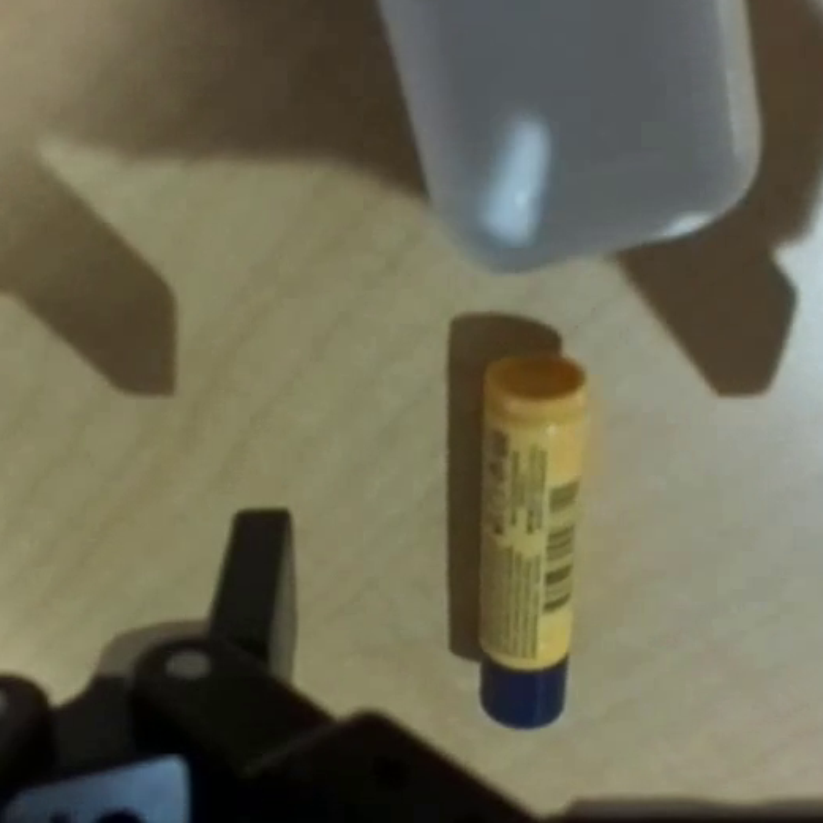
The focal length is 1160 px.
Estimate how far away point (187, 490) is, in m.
0.204
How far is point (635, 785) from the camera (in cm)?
23.8
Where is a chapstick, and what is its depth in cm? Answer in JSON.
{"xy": [529, 533], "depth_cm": 18.8}
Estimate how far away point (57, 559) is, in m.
0.212
